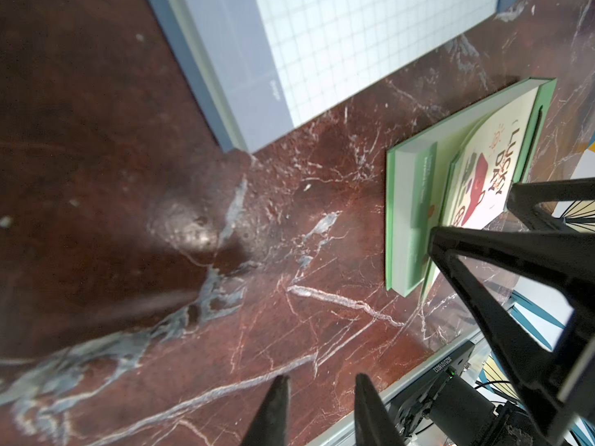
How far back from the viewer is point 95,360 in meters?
0.090

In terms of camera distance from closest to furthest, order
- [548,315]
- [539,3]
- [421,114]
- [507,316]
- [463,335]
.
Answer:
[507,316]
[421,114]
[539,3]
[463,335]
[548,315]

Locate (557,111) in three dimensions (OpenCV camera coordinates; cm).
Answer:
(25.7, -10.3, 25.3)

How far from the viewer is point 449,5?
100 mm

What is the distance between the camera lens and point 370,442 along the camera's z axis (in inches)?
2.57

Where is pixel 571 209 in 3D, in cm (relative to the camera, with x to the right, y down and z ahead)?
(48.8, -2.2, 45.1)

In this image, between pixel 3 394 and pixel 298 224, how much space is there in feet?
0.320

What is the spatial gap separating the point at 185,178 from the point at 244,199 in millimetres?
20

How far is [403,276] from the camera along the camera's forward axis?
16.0 cm

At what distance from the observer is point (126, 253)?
0.275ft

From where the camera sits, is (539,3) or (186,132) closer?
(186,132)

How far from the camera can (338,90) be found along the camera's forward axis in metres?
0.088

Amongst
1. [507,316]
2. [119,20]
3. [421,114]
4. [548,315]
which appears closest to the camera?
[119,20]

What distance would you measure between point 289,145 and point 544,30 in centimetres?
21.1

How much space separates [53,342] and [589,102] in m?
0.504

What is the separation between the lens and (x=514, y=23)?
0.153m

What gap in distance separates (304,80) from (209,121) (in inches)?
1.14

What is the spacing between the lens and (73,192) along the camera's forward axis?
2.84 inches

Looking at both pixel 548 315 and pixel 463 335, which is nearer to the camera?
pixel 463 335

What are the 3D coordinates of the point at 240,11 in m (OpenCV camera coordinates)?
(-0.013, -0.046, 0.066)

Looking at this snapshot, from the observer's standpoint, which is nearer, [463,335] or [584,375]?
[584,375]

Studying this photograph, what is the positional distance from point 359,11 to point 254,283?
0.096m

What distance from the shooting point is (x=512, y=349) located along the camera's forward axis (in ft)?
0.318
